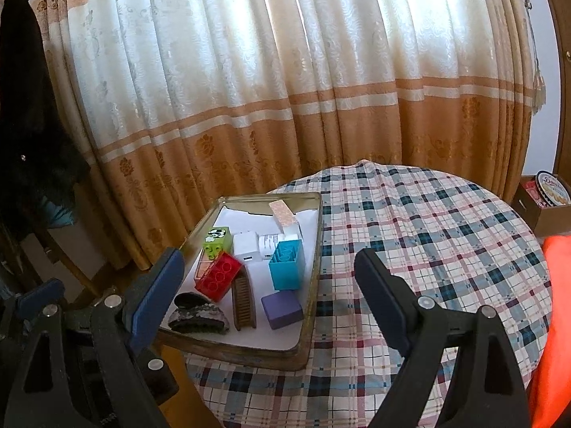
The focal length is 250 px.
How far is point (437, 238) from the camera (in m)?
0.31
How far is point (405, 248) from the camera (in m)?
0.31
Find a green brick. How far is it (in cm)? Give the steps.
Location: (219, 237)
Opposite edges: (203, 243), (232, 243)
Apparent size = 232 - 203 = 29 px
True size ≈ 4.2 cm
Depth = focal length · true size / apparent size = 250 · 4.2 / 29 = 36.2 cm
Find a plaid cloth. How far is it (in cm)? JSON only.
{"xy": [442, 233], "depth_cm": 31.2}
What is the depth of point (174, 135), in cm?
83.0
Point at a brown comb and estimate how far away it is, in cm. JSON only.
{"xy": [241, 289], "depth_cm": 28.9}
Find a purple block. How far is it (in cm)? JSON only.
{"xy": [281, 307], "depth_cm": 24.4}
